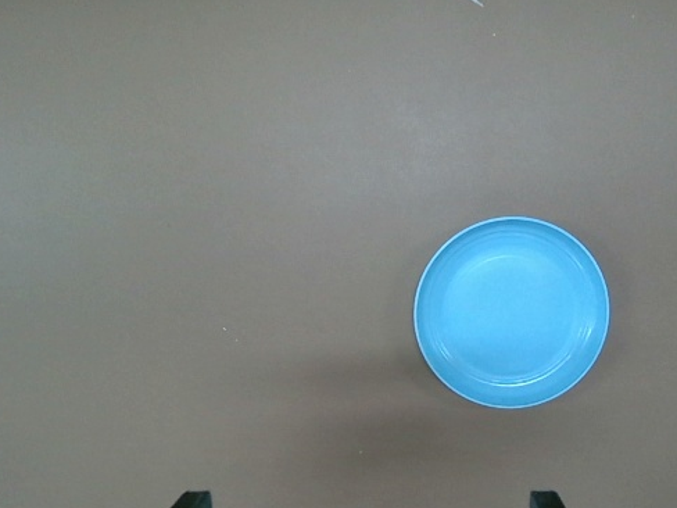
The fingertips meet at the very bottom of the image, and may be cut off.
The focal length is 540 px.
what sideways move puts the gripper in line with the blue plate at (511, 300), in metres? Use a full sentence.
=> Measured left/right from the fingertips, the blue plate at (511, 300) sits 0.119 m to the right.
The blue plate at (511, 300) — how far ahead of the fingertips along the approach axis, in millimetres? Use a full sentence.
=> Looking down the gripper's axis, the fingertips are behind the blue plate at (511, 300) by 402 mm.
